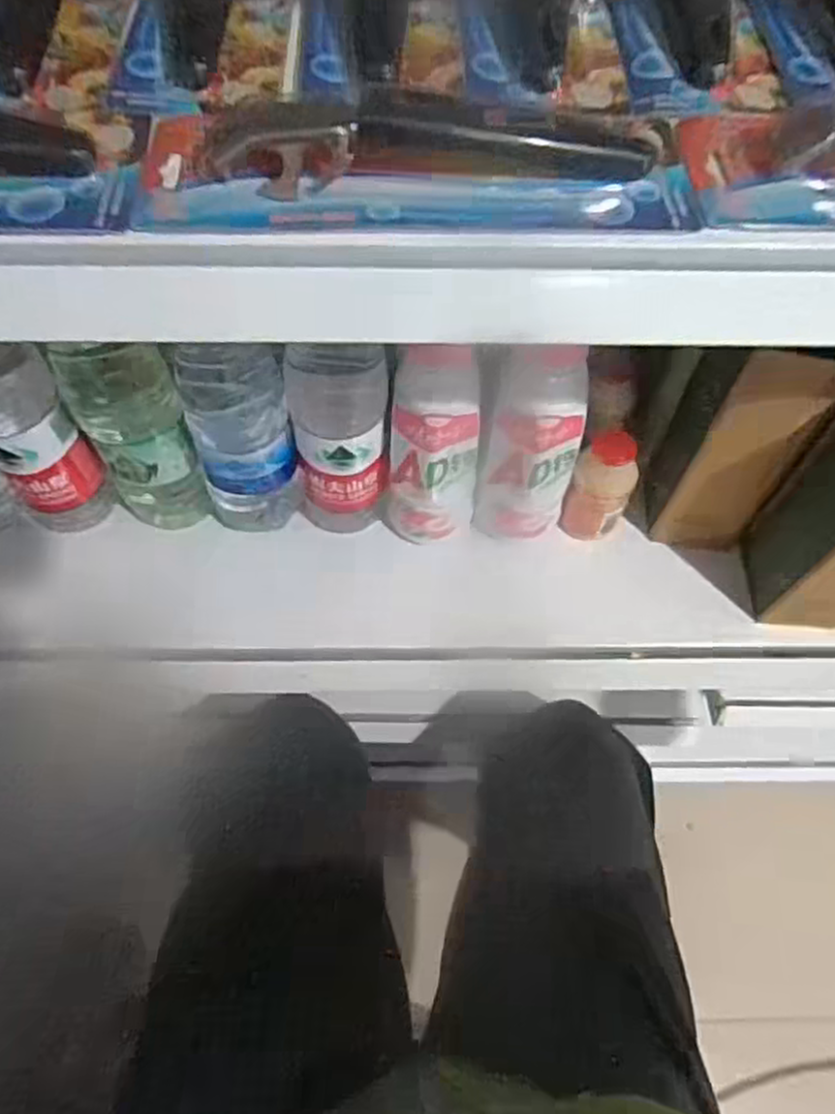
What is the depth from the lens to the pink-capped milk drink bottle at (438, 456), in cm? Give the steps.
Opposite edges: (440, 345), (428, 541)
Physical span parallel to the image plane ≈ 13.1 cm
Span in pixels = √((440 − 428)² + (541 − 345)²) = 196 px
Focal length ≈ 740 px
Depth = focal length × physical span ÷ span in pixels = 740 × 13.1 ÷ 196 = 49.5 cm
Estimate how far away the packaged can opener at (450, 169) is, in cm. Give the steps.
Opposite edges: (141, 169), (684, 169)
Physical span parallel to the image plane ≈ 20.9 cm
Span in pixels = 684 − 141 = 543 px
Depth = focal length × physical span ÷ span in pixels = 740 × 20.9 ÷ 543 = 28.5 cm
